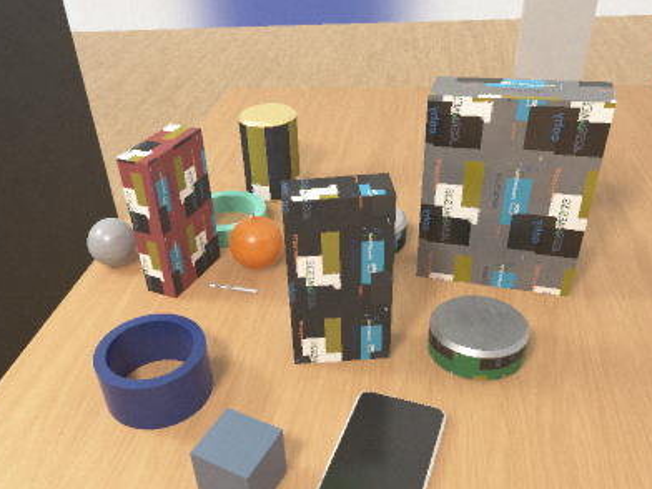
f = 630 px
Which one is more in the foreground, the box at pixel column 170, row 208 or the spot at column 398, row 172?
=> the box at pixel column 170, row 208
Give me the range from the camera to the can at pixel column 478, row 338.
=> 54.5 centimeters
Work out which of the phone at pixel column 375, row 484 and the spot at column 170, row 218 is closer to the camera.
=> the phone at pixel column 375, row 484
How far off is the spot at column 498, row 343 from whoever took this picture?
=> 53.9 centimeters
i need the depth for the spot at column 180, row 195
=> 63.4 centimeters
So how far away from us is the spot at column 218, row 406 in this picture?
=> 53.0 centimeters
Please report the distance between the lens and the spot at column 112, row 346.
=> 53.5 centimeters
